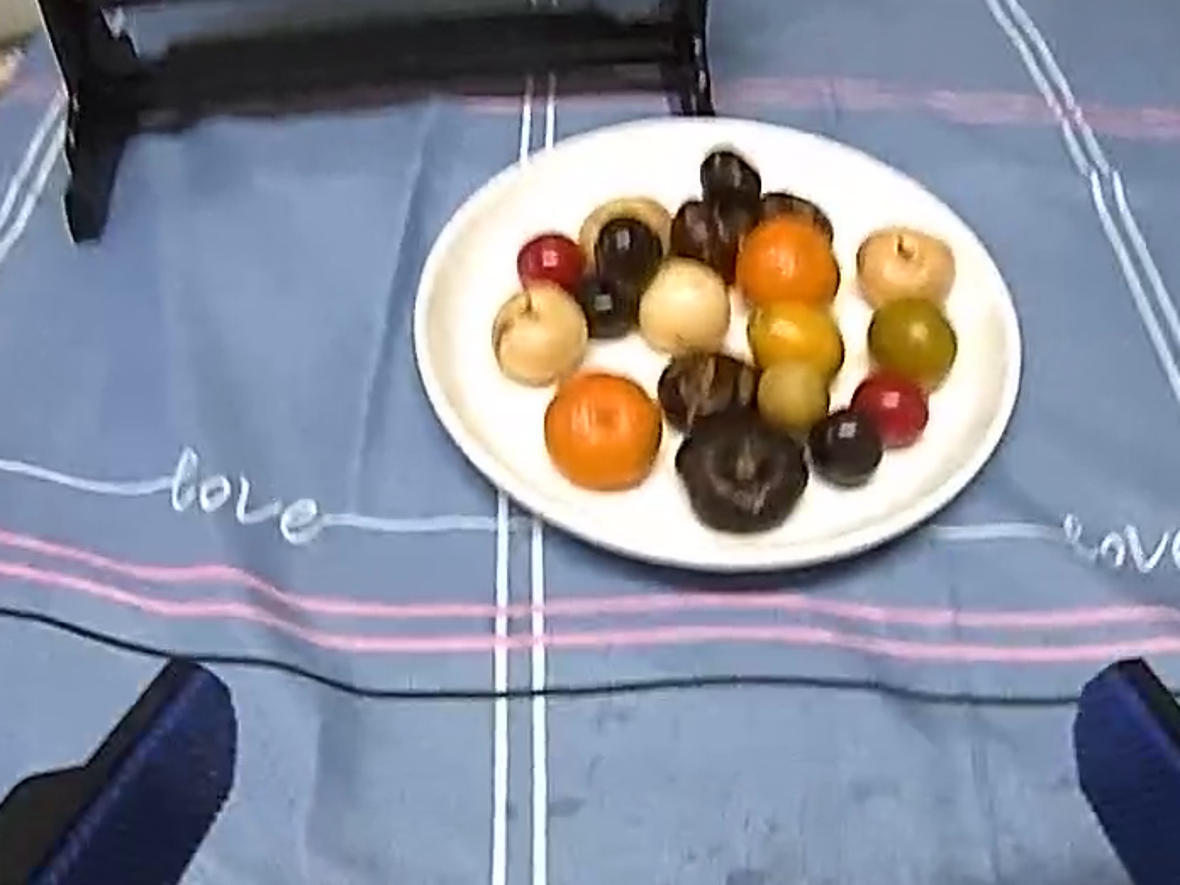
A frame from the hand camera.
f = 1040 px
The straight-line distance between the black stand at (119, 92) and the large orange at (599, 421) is 36.2cm.
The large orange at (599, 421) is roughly 4.4cm across.
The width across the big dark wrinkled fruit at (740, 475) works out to 4.7cm.
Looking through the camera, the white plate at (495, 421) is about 41.5cm away.
